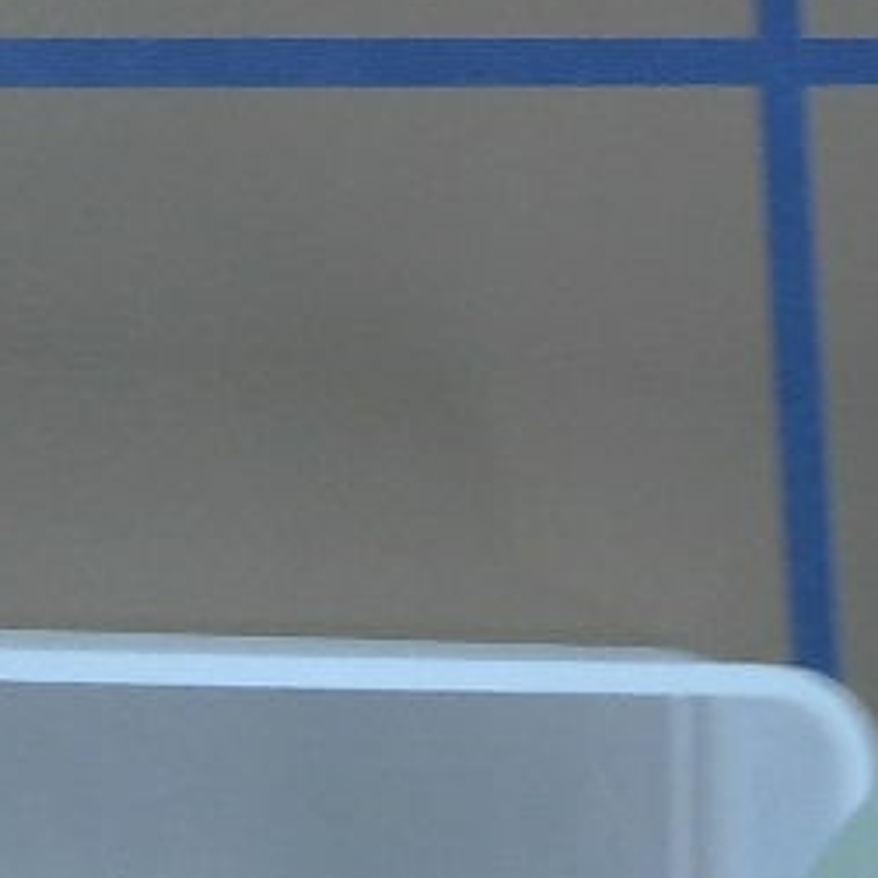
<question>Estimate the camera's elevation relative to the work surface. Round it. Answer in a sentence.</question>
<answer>The camera is 0.34 meters above the work surface.</answer>
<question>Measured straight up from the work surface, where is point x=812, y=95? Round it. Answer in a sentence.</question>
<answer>Relative to the work surface, the height of point x=812, y=95 is 0.00 meters.</answer>
